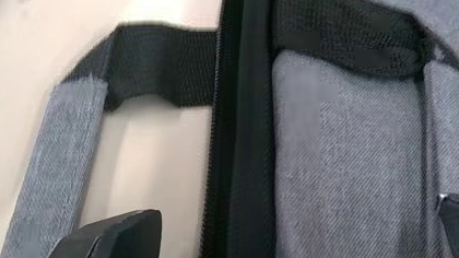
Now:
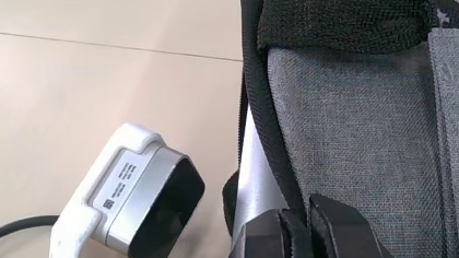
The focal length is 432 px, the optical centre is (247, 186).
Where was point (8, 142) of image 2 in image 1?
out of view
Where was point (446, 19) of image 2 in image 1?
moved
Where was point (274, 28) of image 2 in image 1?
moved
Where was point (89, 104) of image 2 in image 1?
out of view
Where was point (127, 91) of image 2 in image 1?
out of view
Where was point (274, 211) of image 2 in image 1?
moved
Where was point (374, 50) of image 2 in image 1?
moved
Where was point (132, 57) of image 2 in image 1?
out of view
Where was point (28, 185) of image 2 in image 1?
out of view
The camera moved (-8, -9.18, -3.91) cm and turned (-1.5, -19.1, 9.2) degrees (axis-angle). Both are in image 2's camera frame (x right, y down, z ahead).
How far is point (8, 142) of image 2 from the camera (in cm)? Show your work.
Same point in image 1: out of view, so can't triangulate
Depth by eye ≈ 27.2 cm
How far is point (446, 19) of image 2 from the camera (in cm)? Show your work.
Same point in image 1: it moved, so can't triangulate
Depth by eye ≈ 11.9 cm
